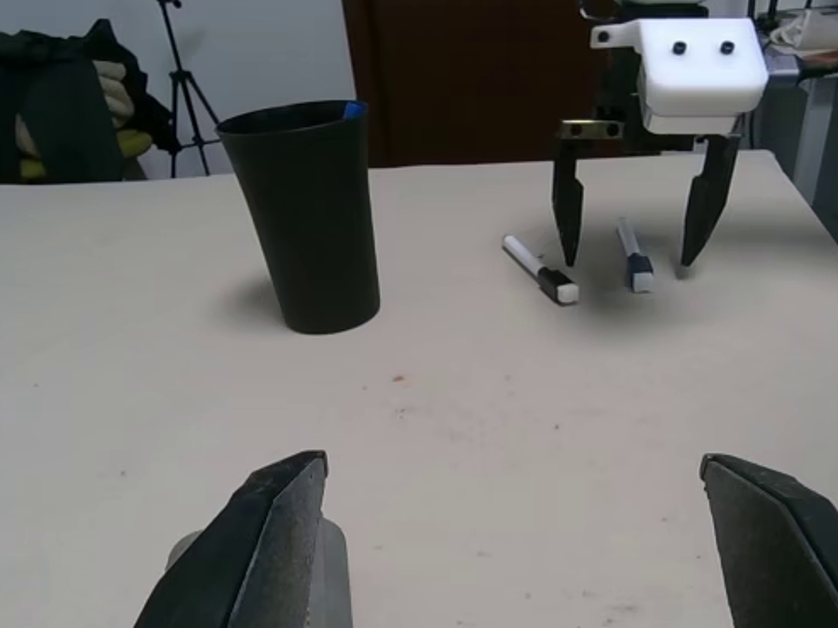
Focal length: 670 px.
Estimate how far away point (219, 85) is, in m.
2.17
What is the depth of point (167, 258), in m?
0.53
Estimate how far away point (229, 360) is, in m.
0.37
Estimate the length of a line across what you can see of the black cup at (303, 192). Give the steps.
Actual span ≈ 13.4 cm
Endpoints: (289, 105), (327, 333)
Apparent span = √((327 - 289)² + (333 - 105)²) = 231 px
